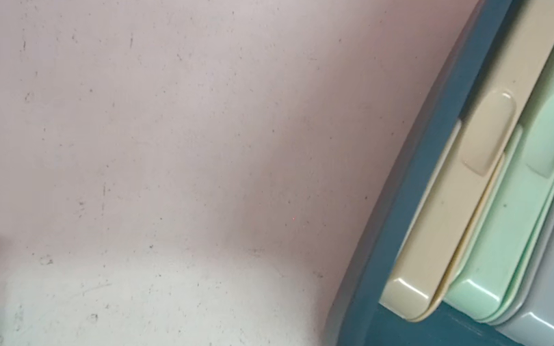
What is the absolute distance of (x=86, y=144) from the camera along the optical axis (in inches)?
7.68

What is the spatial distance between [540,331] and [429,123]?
0.10 metres

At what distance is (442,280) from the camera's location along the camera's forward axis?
0.18 metres

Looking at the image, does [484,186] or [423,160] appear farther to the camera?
[484,186]

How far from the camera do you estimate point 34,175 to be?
0.19 m

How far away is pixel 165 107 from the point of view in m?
0.20

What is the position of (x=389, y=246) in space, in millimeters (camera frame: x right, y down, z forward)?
(34, 21, 138)

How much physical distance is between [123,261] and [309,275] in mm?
80

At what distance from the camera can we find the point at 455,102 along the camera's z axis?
0.15 metres

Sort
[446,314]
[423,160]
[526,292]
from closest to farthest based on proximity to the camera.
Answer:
[423,160], [526,292], [446,314]

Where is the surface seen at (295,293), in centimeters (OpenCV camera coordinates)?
(0.8, 5.0, 19.9)

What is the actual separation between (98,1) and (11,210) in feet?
0.30

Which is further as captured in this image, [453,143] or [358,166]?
[358,166]

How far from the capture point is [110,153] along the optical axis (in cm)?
19.6

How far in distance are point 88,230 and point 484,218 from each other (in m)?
0.16

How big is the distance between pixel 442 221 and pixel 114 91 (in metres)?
0.15

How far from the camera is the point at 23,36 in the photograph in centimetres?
19.9

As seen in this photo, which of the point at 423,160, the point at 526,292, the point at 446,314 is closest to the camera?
the point at 423,160

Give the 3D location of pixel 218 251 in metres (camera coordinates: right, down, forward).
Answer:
(-0.025, 0.032, 0.197)

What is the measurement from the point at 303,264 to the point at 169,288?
59mm

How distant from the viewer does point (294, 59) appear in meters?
0.22

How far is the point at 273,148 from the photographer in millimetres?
209

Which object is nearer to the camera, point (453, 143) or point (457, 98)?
point (457, 98)
